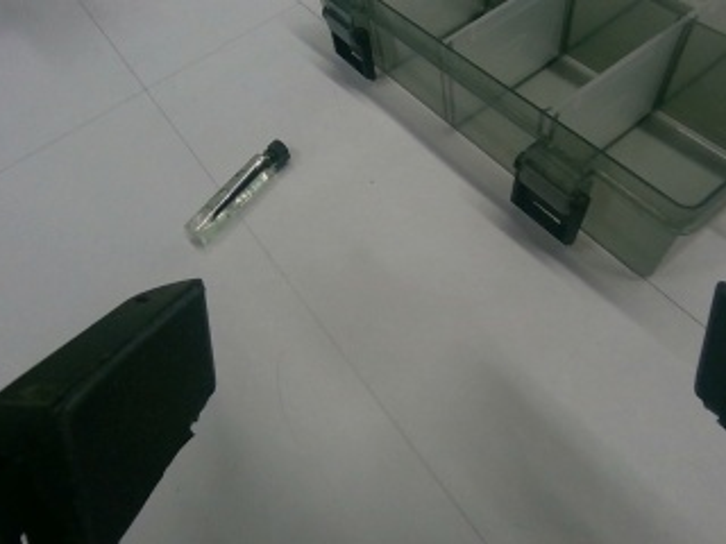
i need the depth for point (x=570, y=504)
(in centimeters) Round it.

13

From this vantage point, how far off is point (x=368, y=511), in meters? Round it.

0.14

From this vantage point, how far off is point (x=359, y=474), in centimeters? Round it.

14

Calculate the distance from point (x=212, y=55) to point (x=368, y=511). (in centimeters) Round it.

23

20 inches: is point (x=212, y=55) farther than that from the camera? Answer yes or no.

no

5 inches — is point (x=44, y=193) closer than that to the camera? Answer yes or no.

no

